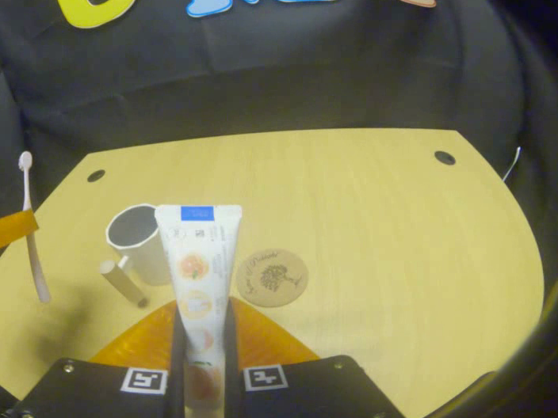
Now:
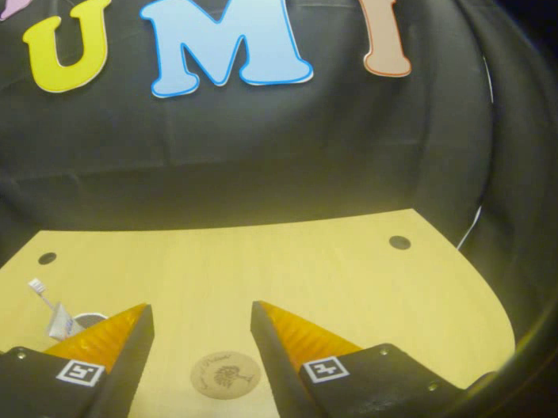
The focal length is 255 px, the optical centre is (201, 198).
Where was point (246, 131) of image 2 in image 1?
[285, 41]
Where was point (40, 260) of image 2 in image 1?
[89, 179]
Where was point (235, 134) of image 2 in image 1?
[274, 45]
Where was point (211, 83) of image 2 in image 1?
[244, 2]
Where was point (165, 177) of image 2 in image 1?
[209, 89]
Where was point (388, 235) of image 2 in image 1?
[434, 149]
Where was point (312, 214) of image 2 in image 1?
[357, 126]
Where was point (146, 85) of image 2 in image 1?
[180, 9]
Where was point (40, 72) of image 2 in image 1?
[73, 13]
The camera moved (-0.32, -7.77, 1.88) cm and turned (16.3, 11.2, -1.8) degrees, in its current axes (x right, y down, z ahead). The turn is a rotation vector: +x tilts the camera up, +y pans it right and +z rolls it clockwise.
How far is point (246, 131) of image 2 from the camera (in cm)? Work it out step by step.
Same point in image 1: (285, 41)
Lens distortion: too large to triangulate
Depth ≈ 55.1 cm
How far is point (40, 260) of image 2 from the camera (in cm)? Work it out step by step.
Same point in image 1: (89, 179)
Lens distortion: too large to triangulate
Depth ≈ 54.8 cm
